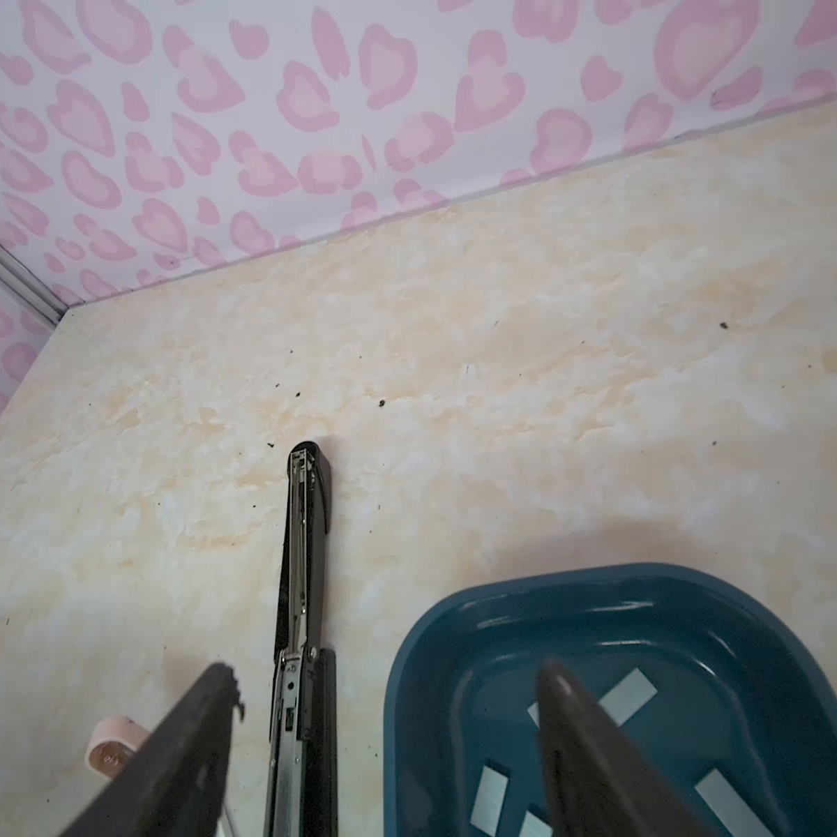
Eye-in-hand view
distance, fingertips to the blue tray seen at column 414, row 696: 14.8 centimetres
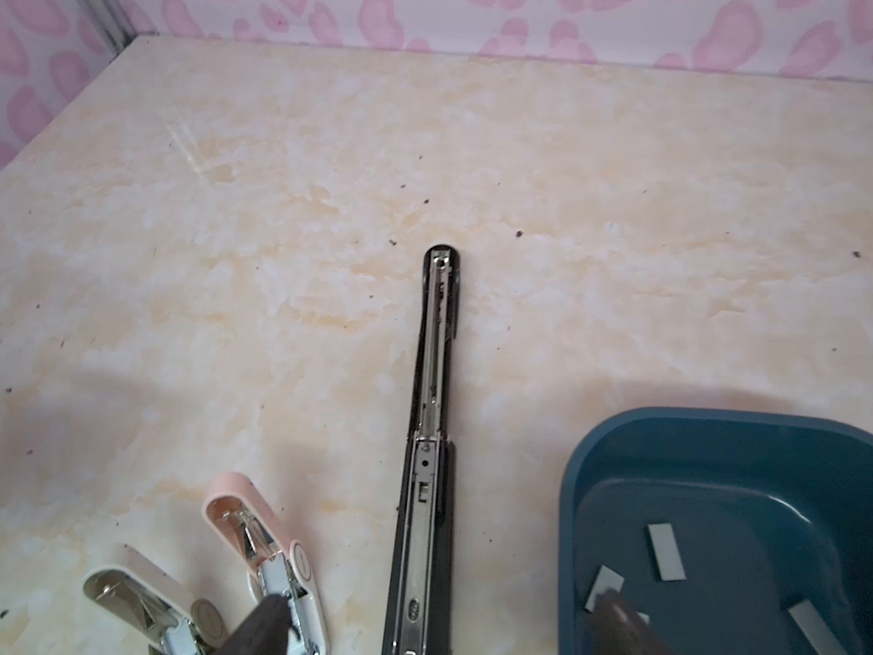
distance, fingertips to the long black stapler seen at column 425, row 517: 14.3 centimetres
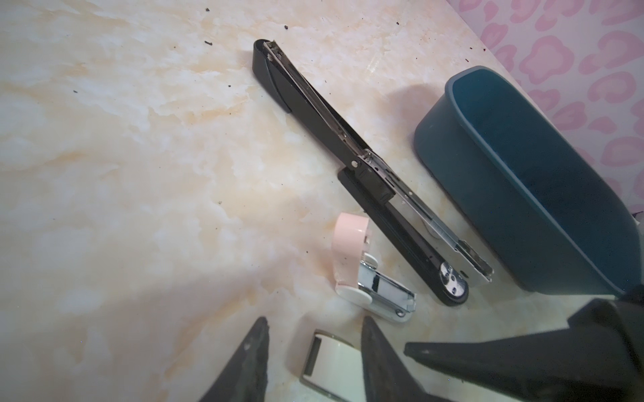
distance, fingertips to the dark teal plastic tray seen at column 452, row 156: 21.7 centimetres
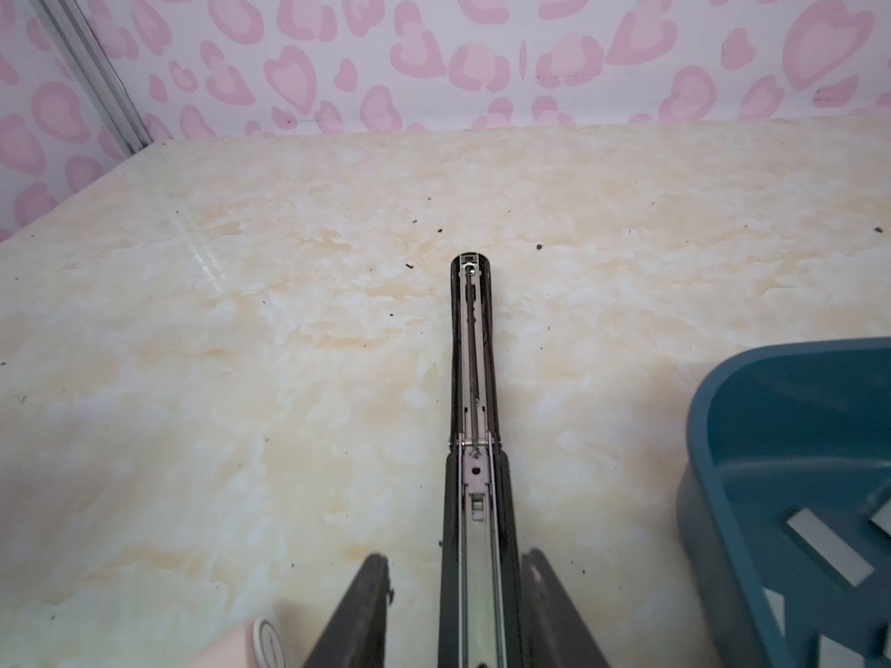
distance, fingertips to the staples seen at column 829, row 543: 17.4 centimetres
